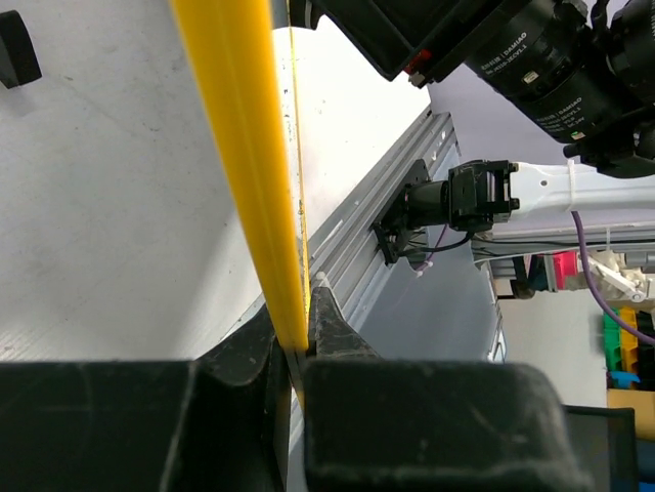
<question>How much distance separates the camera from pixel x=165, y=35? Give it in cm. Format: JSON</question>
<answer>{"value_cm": 28.5}</answer>
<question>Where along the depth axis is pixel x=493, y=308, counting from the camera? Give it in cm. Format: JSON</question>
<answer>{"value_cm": 100.3}</answer>
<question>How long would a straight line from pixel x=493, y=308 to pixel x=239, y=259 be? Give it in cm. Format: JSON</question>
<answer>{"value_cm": 84.9}</answer>
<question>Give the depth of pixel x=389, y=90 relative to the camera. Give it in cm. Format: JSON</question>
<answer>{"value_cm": 58.0}</answer>
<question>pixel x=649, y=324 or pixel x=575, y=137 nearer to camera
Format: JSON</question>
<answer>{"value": "pixel x=575, y=137"}</answer>
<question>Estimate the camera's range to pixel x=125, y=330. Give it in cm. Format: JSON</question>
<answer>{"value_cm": 25.1}</answer>
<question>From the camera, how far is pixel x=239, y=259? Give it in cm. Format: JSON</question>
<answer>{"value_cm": 33.2}</answer>
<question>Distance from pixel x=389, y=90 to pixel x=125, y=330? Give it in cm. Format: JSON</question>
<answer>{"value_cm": 48.7}</answer>
